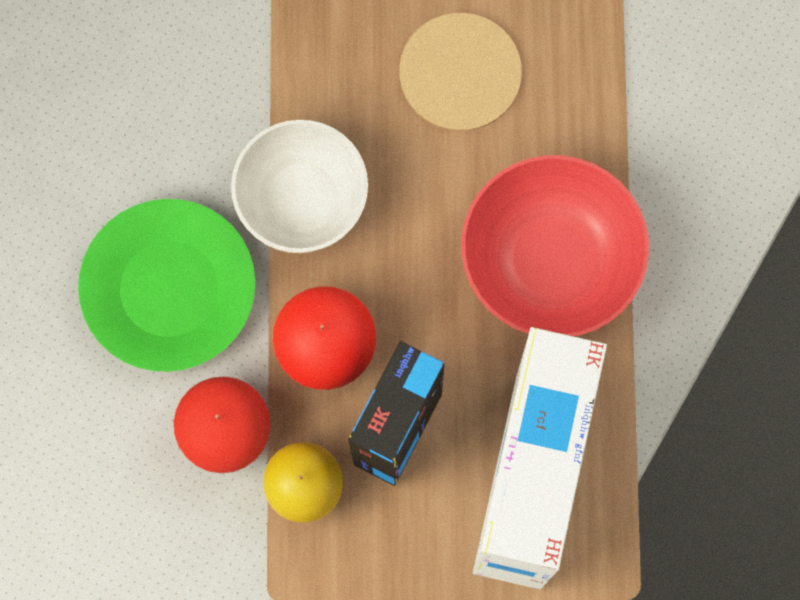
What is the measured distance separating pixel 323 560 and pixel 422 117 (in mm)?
375

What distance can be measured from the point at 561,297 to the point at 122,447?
37.6 cm

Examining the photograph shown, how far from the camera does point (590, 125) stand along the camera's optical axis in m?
1.70

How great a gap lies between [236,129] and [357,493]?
0.32 m

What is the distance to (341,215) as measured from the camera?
1677 millimetres

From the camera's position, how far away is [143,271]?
5.503 ft

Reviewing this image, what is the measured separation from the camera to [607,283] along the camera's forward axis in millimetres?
1661

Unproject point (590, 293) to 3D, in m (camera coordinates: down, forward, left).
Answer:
(-0.005, 1.665, -0.155)

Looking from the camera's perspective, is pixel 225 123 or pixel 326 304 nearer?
pixel 326 304

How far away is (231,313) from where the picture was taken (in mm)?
1660

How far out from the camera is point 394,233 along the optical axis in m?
1.68

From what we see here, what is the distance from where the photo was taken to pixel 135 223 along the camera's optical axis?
1.68 metres

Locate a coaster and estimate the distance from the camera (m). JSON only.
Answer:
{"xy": [460, 71], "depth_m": 1.708}

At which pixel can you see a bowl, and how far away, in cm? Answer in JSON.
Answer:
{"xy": [299, 186], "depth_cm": 168.9}

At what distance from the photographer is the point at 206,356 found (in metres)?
1.65

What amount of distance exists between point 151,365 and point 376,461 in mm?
222

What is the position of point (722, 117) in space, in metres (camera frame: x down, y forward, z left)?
(-0.152, 1.705, -0.269)
